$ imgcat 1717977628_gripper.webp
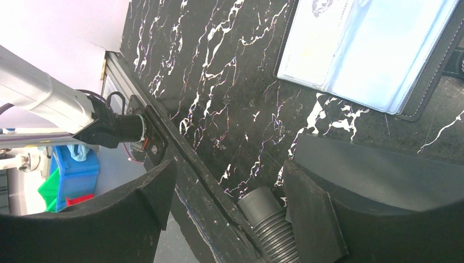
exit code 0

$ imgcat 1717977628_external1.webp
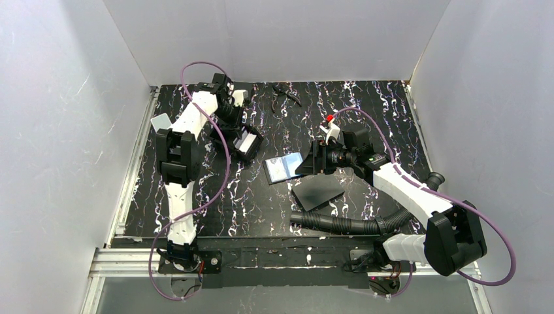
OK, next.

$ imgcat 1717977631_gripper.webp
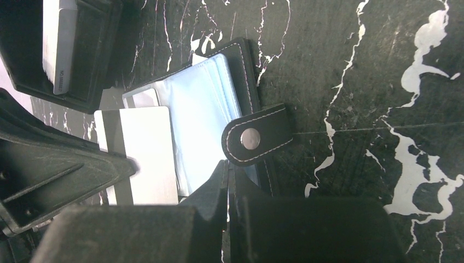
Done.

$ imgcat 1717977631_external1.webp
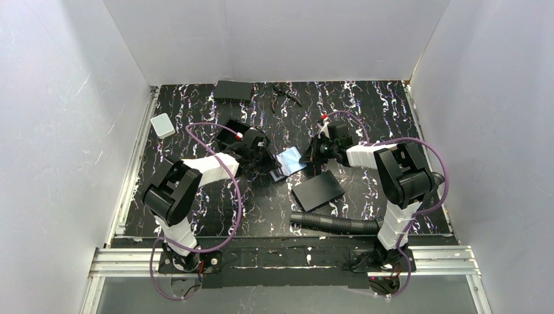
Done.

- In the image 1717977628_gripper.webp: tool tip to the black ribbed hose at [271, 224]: 15.1 cm.
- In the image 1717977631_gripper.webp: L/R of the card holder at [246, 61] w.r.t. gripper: Right.
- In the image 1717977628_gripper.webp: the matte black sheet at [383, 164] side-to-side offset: Right: 12.8 cm.
